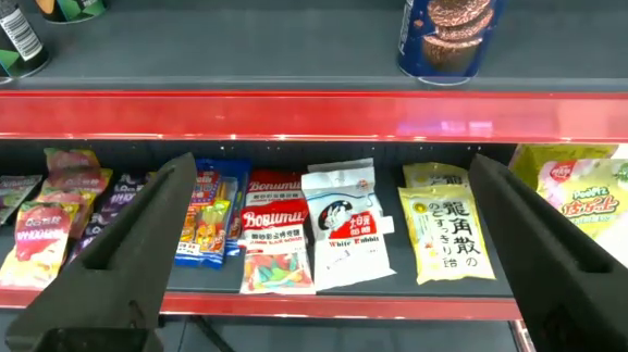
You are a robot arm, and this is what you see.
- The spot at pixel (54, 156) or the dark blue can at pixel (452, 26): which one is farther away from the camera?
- Out of the spot at pixel (54, 156) and the dark blue can at pixel (452, 26), the one further from the camera is the spot at pixel (54, 156).
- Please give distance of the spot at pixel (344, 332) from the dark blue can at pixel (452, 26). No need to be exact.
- The real-world distance between the spot at pixel (344, 332) and the dark blue can at pixel (452, 26) is approximately 84 cm.
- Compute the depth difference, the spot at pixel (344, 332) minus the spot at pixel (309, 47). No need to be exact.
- The depth of the spot at pixel (344, 332) minus the depth of the spot at pixel (309, 47) comes out to 60 cm.
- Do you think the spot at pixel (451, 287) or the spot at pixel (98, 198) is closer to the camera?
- Of the spot at pixel (451, 287) and the spot at pixel (98, 198), the shallower in depth is the spot at pixel (451, 287).
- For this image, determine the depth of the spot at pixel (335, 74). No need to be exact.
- Measured from the camera, the spot at pixel (335, 74) is 29 cm away.
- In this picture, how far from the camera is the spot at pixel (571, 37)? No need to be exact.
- Measured from the camera, the spot at pixel (571, 37) is 32 cm away.
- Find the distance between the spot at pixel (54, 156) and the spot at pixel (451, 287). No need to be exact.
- The real-world distance between the spot at pixel (54, 156) and the spot at pixel (451, 287) is approximately 85 cm.
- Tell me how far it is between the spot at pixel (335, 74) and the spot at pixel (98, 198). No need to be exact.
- The spot at pixel (335, 74) and the spot at pixel (98, 198) are 64 cm apart.
